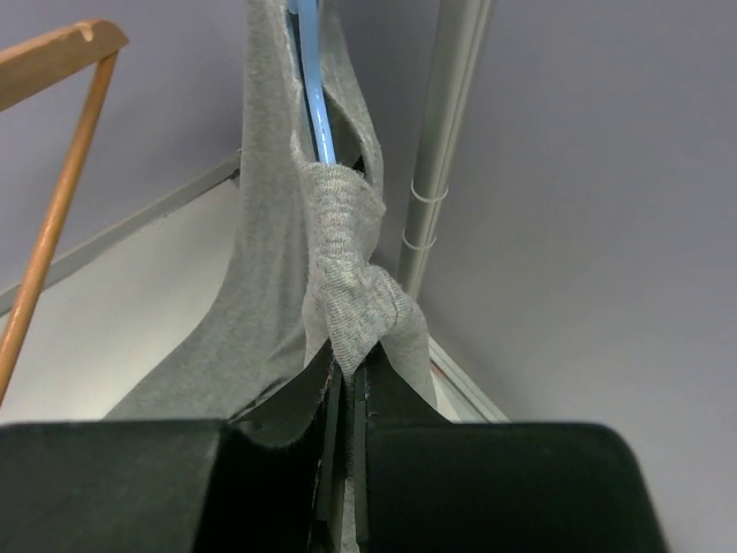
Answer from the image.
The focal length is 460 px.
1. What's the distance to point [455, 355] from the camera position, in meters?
About 0.55 meters from the camera.
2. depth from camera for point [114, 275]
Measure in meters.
Roughly 0.57 meters from the viewpoint.
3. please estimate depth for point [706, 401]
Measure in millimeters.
302 millimeters, roughly.
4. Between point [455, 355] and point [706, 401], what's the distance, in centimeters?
Best guess: 28 centimeters.
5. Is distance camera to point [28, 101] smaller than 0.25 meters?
nope
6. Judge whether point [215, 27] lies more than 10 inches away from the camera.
yep
